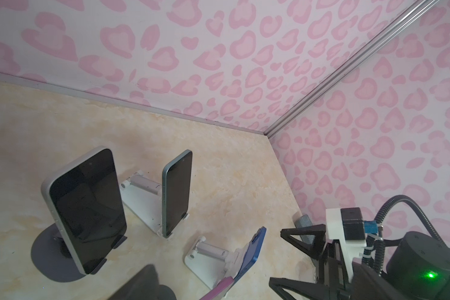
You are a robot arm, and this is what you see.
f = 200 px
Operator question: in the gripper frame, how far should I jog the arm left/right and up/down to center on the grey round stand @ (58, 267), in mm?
The gripper should go 265 millimeters left and 157 millimeters down.
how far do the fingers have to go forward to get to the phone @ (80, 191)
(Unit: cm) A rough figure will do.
Looks like 11 centimeters.
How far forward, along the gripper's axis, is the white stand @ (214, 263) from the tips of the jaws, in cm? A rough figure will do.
23 centimeters along the approach axis.
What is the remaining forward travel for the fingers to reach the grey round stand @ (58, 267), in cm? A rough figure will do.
About 12 centimeters along the axis.
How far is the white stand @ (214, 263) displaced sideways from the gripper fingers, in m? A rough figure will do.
Roughly 0.09 meters left.
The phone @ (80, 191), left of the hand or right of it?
Confirmed: left.
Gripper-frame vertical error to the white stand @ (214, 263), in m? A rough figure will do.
For the arm to point straight at the white stand @ (214, 263), its up/down shift in the tool frame is 0.29 meters down.
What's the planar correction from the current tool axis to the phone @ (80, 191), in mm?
The alignment correction needed for the phone @ (80, 191) in the gripper frame is 177 millimeters left and 32 millimeters down.
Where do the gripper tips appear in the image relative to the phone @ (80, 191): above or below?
In the image, the gripper tips are below the phone @ (80, 191).
